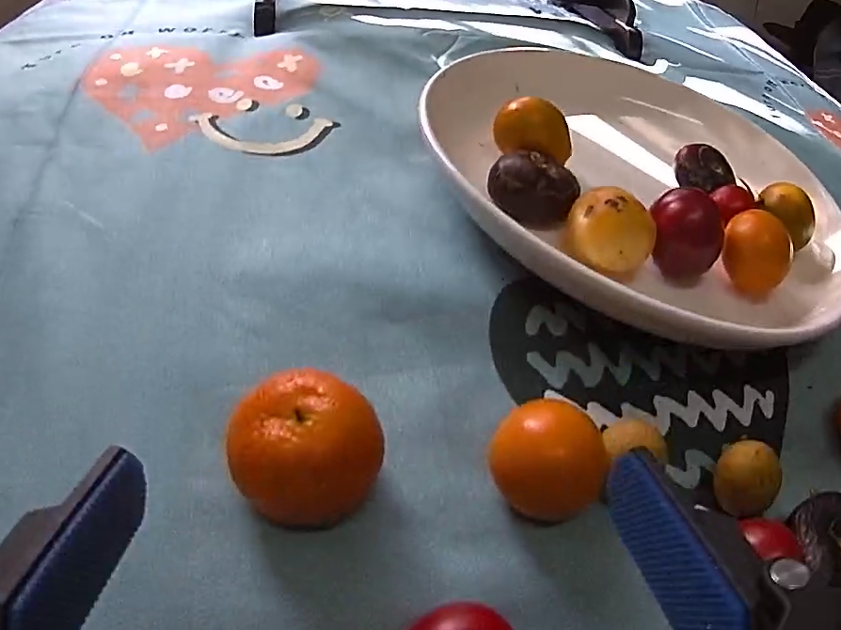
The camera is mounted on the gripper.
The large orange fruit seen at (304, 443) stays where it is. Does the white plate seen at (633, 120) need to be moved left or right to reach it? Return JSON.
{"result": "left"}
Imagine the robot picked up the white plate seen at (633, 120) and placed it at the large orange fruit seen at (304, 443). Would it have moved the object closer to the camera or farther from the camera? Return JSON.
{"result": "closer"}
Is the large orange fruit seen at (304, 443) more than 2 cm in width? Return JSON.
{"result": true}
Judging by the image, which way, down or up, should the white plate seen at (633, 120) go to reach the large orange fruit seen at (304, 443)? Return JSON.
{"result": "down"}
